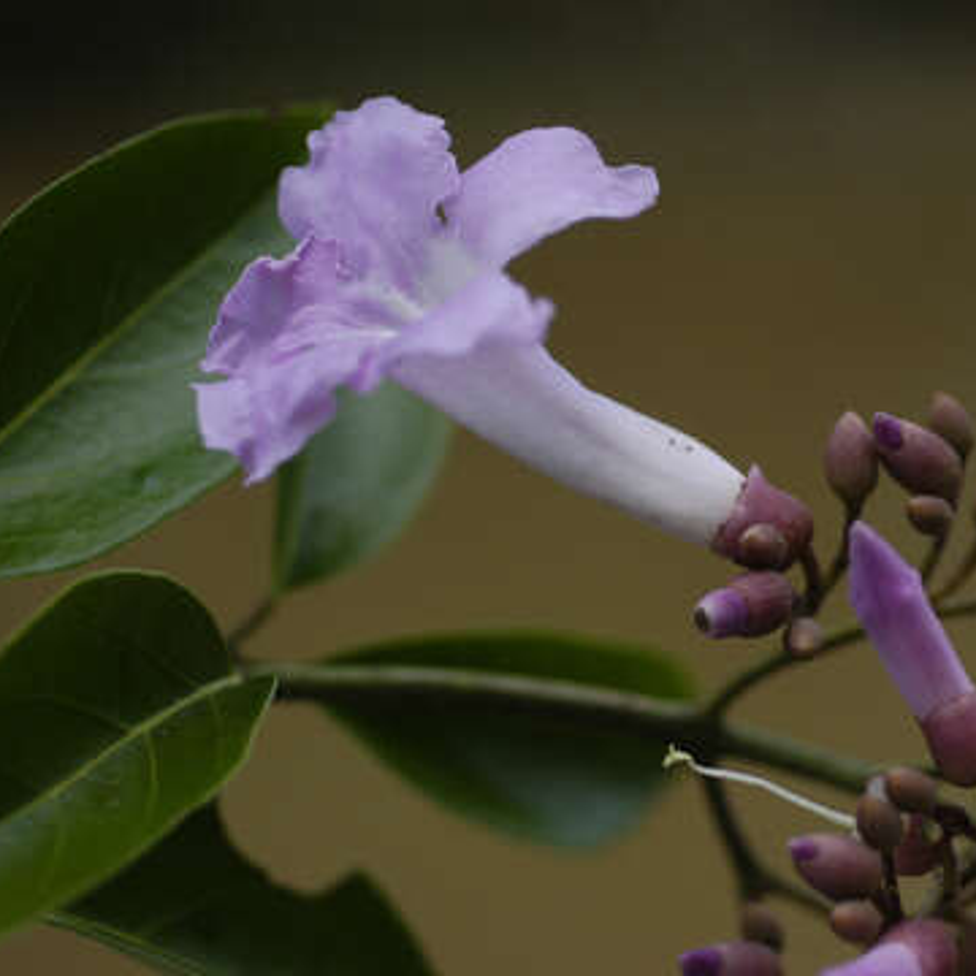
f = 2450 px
How far away does the green leaf seen at (521, 744) sit from the point where this was shot? [centimeters]
=> 32.7 cm
From the camera, how far is the purple flower bud seen at (925, 662)? [centimeters]
=> 24.8 cm
Checking: how far is the flower petal seen at (288, 353) from my camera right now? [centimeters]
=> 23.9 cm
Say whether the green stem seen at (736, 744) is located less than 20 cm from the camera that shot this.
=> no
What's the as-the-crow-flies distance from pixel (131, 643) to the flower petal seen at (288, 353)? [centimeters]
=> 3.7 cm
How much deeper does pixel (416, 462) sit in the image than the white thread-like stamen seen at (760, 784)? [centimeters]
=> 8.5 cm
